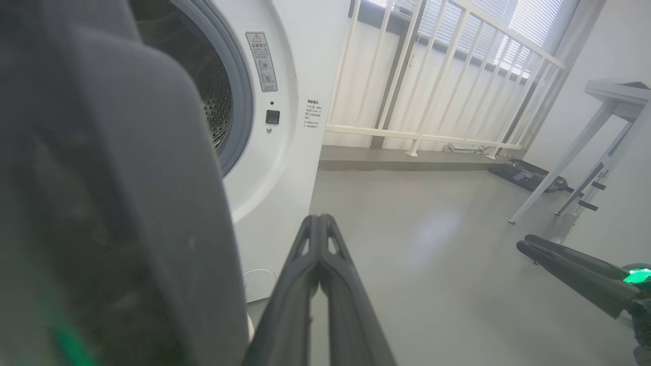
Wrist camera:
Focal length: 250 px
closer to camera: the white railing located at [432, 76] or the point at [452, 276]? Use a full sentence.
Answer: From the camera's viewpoint, the closer of the white railing located at [432, 76] and the point at [452, 276] is the point at [452, 276].
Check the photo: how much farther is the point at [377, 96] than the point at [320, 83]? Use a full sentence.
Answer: The depth of the point at [377, 96] exceeds that of the point at [320, 83] by 112.7 cm.
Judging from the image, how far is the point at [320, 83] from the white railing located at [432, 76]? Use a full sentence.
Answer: The direct distance between the point at [320, 83] and the white railing located at [432, 76] works out to 139.3 cm.
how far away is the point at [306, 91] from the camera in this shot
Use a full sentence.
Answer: The distance between the lens and the point at [306, 91] is 39.4 cm.
